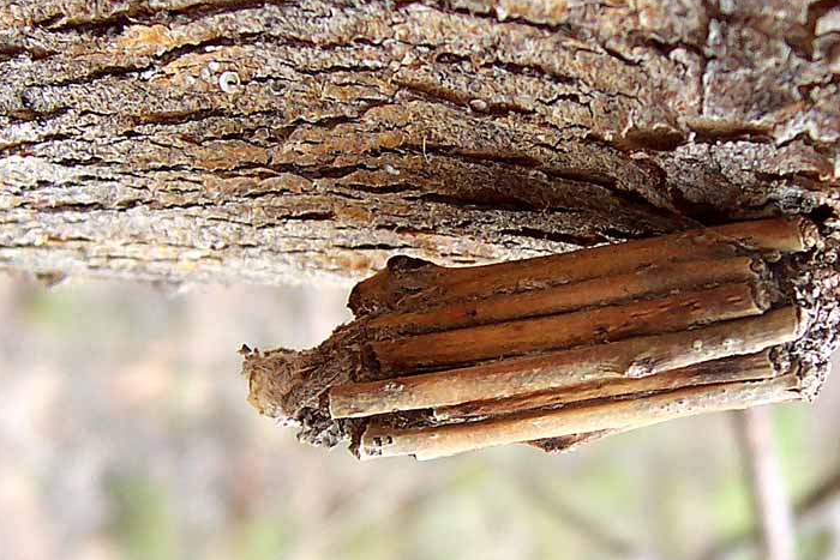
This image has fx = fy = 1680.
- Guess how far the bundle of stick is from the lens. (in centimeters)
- 9.2 cm.
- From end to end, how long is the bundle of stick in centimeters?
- 3.0 cm.
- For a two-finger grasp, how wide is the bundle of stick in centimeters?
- 1.0 cm.
